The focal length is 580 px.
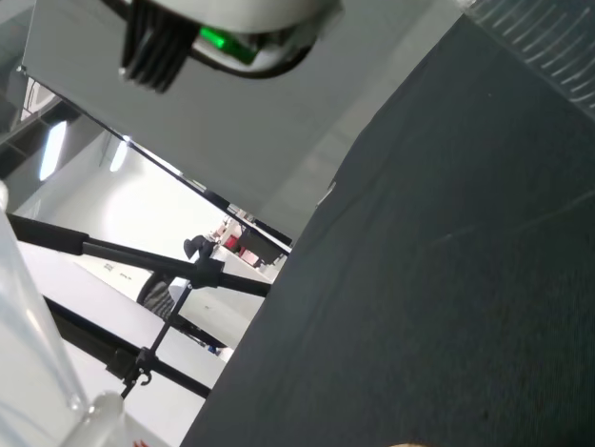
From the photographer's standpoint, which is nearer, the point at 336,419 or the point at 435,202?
the point at 336,419

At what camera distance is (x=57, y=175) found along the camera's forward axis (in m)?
6.358

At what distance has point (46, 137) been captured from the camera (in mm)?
6005

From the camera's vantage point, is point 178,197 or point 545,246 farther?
point 178,197

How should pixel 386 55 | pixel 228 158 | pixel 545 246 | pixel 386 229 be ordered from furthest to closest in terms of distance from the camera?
pixel 228 158, pixel 386 55, pixel 386 229, pixel 545 246

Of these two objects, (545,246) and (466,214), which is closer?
(545,246)

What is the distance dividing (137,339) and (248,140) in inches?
41.27

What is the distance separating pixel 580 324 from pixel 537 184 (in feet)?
0.295

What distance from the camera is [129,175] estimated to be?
21.524 feet

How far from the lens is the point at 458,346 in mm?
202

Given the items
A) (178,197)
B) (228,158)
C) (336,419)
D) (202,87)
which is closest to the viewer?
(336,419)

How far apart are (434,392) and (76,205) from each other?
6.696m

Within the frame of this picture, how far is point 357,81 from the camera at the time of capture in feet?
5.698

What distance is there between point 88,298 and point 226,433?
2345mm

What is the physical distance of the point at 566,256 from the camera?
0.585ft

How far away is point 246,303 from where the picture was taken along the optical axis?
110.39 inches

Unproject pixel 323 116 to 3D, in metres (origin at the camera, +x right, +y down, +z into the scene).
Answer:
(0.083, -0.346, 1.882)

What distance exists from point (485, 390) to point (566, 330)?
0.031 meters

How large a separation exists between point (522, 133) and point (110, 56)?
186.9 centimetres

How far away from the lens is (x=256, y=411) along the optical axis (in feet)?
1.280

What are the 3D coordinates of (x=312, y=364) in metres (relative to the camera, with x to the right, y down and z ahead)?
(0.009, 0.084, 0.344)

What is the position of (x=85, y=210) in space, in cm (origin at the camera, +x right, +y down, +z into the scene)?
(-232.3, -14.6, 642.8)

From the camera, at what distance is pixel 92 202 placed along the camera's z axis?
21.183 ft
